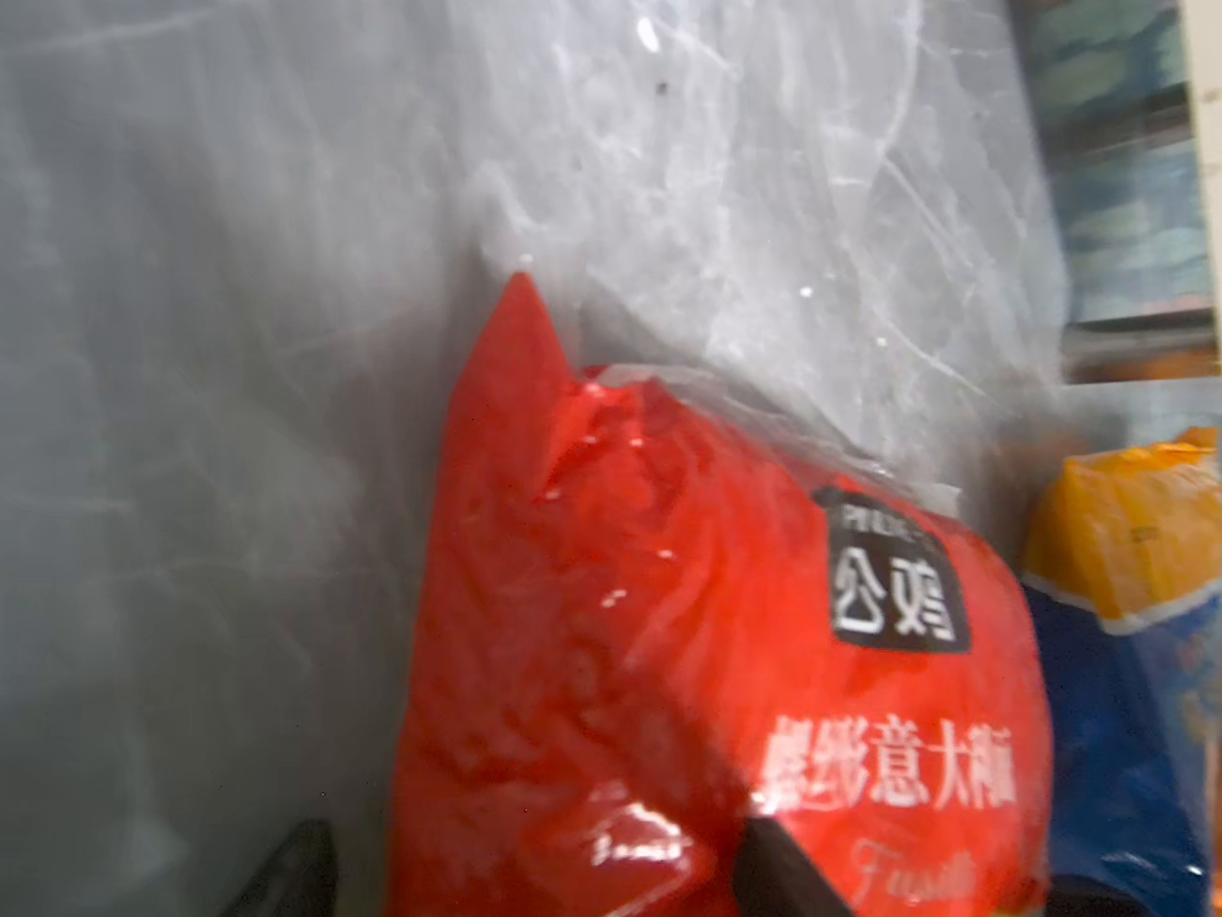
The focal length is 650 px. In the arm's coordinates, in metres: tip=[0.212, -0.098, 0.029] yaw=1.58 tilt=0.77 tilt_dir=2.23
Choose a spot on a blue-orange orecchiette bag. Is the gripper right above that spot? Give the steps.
Blue-orange orecchiette bag: pixel (1128, 544)
Spot straight below the gripper: (534, 864)
Error right in the picture ≈ 0.233 m
Error up in the picture ≈ 0.030 m
Picture right, in the arm's axes = (cos(yaw), sin(yaw)) = (cos(1.58), sin(1.58)) = (-0.009, 1.000)
Picture up, in the arm's axes = (-sin(yaw), cos(yaw)) = (-1.000, -0.009)
Move = error right × picture right + error up × picture up = 0.233 × (-0.009, 1.000) + 0.030 × (-1.000, -0.009) = (-0.032, 0.233) m
Target = tip + move = (0.212, -0.098) + (-0.032, 0.233) = (0.180, 0.135) m
Length of the move = √((-0.032)² + 0.233²) = 0.235 m
Lined up (within 0.02 m)? 0.235 ≥ 0.02, so no
